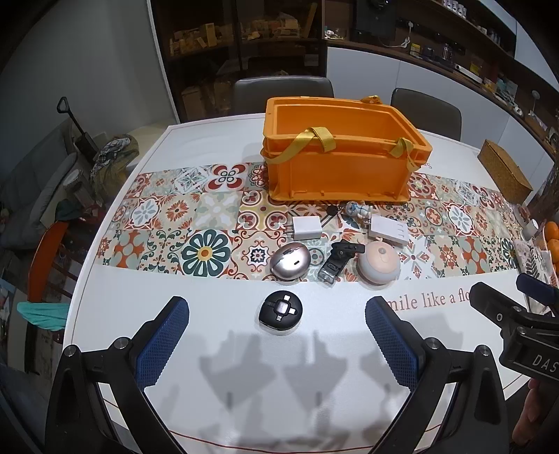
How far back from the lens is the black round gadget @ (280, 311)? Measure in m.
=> 0.270 meters
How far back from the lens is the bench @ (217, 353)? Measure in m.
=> 0.265 meters
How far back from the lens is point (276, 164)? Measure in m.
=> 0.349 meters
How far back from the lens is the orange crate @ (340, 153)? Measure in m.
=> 0.308 meters
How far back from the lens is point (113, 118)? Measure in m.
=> 1.223 meters
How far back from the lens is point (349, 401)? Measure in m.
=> 0.216 meters
